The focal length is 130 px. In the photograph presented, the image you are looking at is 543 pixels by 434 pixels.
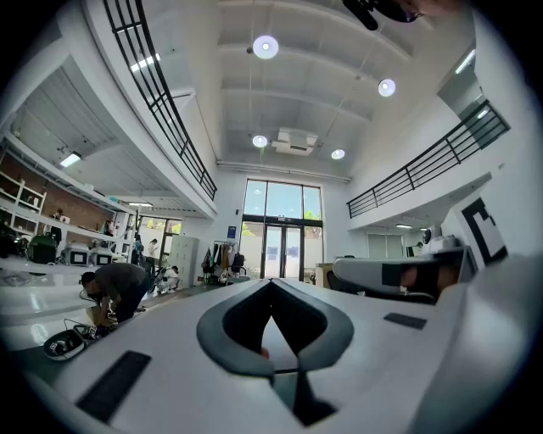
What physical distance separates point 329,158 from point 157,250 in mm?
9154

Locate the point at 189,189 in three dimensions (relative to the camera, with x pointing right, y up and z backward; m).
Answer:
(-1.973, 0.652, -2.794)

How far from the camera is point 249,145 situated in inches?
215.75

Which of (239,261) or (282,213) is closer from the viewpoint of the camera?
(239,261)

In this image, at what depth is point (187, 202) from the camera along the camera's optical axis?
304.5 cm

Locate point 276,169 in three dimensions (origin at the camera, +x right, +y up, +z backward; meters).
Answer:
(0.249, 2.047, -5.469)

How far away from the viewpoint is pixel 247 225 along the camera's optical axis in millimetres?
5201

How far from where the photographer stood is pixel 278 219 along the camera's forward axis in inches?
213.98

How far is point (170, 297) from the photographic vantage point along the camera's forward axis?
2484 mm

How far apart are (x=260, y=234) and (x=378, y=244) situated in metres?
6.017

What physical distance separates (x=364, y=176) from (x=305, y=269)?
4.752m

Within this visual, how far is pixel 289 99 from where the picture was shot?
349.6cm

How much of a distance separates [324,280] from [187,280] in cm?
472.4

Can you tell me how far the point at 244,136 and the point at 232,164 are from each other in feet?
4.341

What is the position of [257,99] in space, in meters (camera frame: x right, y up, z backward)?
(-0.451, 4.059, -3.528)

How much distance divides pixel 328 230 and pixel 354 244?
58.39 inches

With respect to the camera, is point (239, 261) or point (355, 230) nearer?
point (239, 261)

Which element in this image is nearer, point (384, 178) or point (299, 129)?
point (384, 178)

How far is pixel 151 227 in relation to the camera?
4.452 metres

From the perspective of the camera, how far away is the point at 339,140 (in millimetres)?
4813

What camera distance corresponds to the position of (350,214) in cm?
549.6
